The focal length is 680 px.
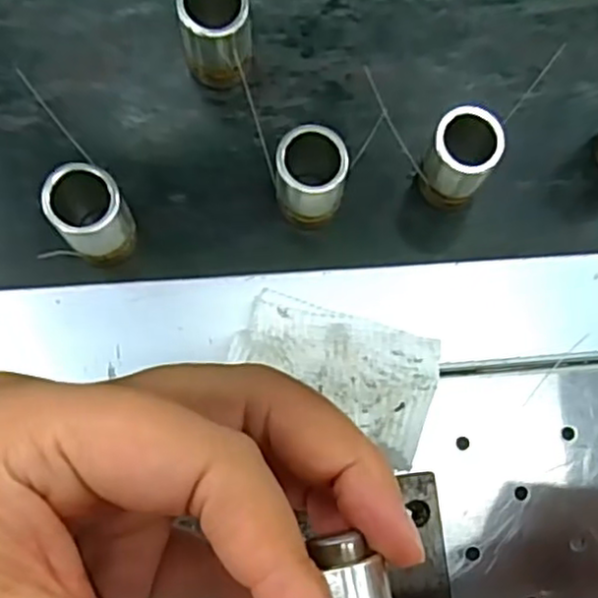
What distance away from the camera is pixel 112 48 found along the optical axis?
0.275 metres

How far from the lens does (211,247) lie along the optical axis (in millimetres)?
257

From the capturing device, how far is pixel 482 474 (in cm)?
75.9

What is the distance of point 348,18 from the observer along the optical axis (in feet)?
0.925

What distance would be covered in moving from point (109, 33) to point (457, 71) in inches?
5.07

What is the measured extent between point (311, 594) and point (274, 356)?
11.2cm

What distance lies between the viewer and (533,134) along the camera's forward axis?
0.274 meters

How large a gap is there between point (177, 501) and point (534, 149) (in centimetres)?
21.1

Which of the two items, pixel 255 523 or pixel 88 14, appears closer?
pixel 255 523

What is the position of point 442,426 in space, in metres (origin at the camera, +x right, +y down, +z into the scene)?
(0.170, 0.154, 0.774)

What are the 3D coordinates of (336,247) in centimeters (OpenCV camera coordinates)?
(1.5, -1.6, 26.0)

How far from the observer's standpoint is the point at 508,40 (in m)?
0.282

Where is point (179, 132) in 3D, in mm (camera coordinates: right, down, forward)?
(-42, -56, 268)

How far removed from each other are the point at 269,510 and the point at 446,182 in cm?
16.3

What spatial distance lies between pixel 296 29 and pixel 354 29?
0.071ft

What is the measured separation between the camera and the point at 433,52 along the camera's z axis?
0.919 feet

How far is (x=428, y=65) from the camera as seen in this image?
278 mm

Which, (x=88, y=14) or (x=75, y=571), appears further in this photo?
(x=88, y=14)

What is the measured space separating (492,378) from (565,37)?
529 mm

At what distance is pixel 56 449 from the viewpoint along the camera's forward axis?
118 millimetres
